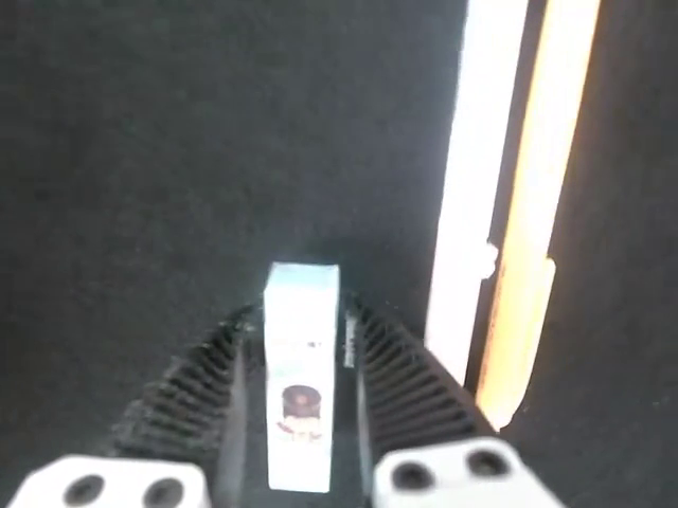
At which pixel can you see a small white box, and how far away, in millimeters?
(302,392), 122 millimeters

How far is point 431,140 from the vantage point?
0.387ft

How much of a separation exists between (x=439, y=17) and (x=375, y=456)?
0.307 feet

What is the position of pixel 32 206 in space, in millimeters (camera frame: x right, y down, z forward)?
(-77, -10, 124)

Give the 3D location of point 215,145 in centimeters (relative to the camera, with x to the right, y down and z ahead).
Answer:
(-2.9, -2.5, 11.9)

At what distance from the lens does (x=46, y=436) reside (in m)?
0.146

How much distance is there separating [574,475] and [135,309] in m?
0.141

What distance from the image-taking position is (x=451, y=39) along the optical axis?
11.1 centimetres

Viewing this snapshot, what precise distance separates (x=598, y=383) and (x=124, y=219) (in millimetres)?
140

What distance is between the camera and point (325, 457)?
131mm

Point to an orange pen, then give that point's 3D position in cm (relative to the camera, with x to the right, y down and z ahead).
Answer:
[538, 189], at (5.0, -1.4, 11.8)

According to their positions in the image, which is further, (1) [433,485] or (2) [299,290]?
(2) [299,290]

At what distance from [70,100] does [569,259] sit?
13.2cm

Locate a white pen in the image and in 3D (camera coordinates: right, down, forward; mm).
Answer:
(479, 189), at (36, -14, 120)

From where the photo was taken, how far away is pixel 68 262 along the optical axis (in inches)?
5.06

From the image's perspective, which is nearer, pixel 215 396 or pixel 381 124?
pixel 215 396

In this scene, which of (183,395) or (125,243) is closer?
(183,395)

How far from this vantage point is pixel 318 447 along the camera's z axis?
0.424ft

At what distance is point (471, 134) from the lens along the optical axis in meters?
0.116

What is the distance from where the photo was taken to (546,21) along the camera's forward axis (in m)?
0.107
